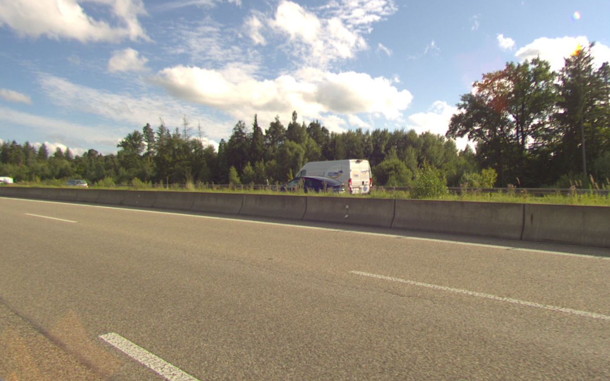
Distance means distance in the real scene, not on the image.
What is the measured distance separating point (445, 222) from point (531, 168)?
64175mm

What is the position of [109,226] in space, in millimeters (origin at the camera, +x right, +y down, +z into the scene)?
(-5995, 1071, 13732)

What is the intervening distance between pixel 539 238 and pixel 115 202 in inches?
880

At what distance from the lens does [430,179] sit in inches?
488

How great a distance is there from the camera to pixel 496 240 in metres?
9.43

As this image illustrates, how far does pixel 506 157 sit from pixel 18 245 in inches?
2646

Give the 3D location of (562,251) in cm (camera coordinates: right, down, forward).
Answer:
(494, 113, 795)

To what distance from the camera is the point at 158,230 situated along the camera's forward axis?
1244cm

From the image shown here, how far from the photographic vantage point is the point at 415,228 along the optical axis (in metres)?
11.2

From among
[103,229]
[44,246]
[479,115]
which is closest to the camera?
[44,246]

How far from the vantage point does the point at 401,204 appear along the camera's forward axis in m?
11.7

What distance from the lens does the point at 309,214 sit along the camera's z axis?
1421 centimetres

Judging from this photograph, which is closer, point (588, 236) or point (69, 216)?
point (588, 236)

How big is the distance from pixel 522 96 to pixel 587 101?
9.53m

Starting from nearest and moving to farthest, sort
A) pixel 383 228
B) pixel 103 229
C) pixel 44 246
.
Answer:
pixel 44 246 → pixel 383 228 → pixel 103 229

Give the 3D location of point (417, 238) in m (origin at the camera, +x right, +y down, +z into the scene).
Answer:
(2.71, 1.10, 10.17)

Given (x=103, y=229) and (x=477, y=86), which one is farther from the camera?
(x=477, y=86)

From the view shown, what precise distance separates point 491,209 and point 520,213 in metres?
0.68

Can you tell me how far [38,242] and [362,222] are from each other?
26.7ft

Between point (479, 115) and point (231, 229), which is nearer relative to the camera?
point (231, 229)

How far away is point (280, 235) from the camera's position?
10933 mm

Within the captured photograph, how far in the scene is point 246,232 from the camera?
38.1 feet

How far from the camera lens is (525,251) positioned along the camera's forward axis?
7848 mm
